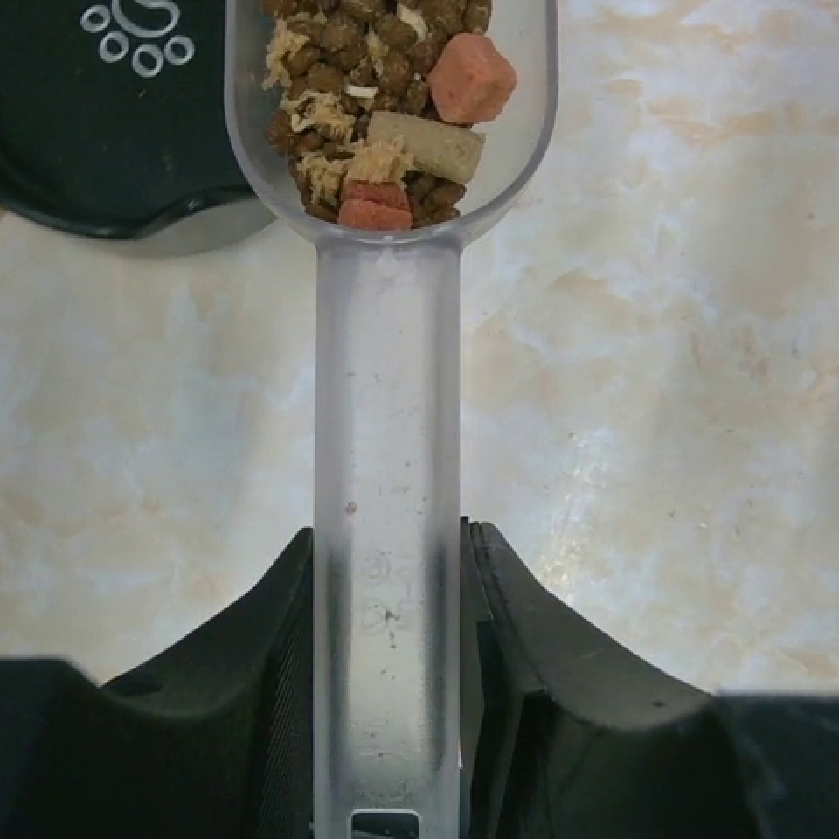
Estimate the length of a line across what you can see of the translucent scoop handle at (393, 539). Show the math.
True size ≈ 2.3 cm
Edge pixels: (314, 539), (457, 539)
Apparent size = 457 - 314 = 143 px
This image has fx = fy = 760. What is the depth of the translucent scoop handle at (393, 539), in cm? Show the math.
Depth = focal length · true size / apparent size = 760 · 2.3 / 143 = 12.2 cm
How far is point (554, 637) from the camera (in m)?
0.09
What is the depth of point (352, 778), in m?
0.12
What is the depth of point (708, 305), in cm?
27.3
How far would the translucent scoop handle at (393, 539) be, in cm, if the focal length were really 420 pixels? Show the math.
Depth = focal length · true size / apparent size = 420 · 2.3 / 143 = 6.8 cm
